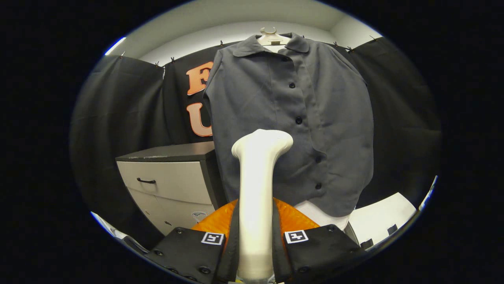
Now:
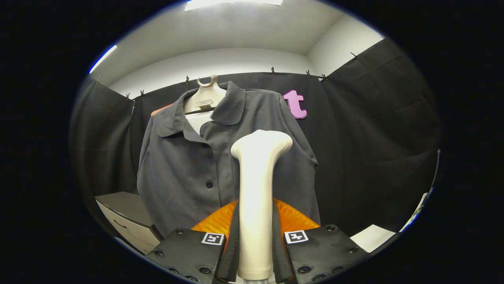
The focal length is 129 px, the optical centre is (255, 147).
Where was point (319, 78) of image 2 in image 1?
[346, 49]
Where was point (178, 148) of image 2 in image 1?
[260, 63]
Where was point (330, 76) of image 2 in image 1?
[355, 49]
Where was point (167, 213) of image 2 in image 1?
[241, 121]
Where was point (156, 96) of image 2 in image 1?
[189, 59]
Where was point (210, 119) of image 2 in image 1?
[285, 48]
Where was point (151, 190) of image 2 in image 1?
[223, 100]
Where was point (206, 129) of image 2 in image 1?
[284, 53]
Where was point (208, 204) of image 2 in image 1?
[292, 105]
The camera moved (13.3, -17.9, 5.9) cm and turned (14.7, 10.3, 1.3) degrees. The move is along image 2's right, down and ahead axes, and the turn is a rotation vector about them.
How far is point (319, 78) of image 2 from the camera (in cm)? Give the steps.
Match in image 1: (346, 49)
Lens distortion: too large to triangulate
Depth ≈ 118.1 cm
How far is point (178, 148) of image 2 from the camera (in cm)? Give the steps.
Match in image 1: (260, 63)
Lens distortion: too large to triangulate
Depth ≈ 26.3 cm
